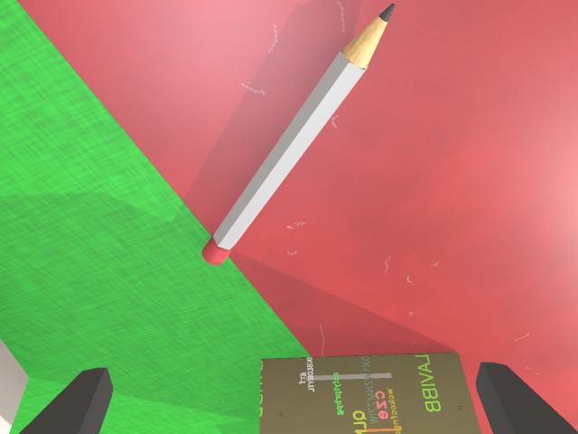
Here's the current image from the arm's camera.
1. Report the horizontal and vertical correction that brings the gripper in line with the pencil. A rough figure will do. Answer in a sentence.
Slide 0 cm right and 3 cm up.
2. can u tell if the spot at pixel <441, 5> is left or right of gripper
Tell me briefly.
Going by the photo, right.
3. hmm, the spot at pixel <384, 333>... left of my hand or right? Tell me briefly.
Hmm, right.
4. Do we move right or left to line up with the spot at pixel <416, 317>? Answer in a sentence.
It's right for the spot at pixel <416, 317>.
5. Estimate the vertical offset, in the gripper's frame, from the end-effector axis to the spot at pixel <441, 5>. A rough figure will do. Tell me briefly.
6 cm up in the tool frame.
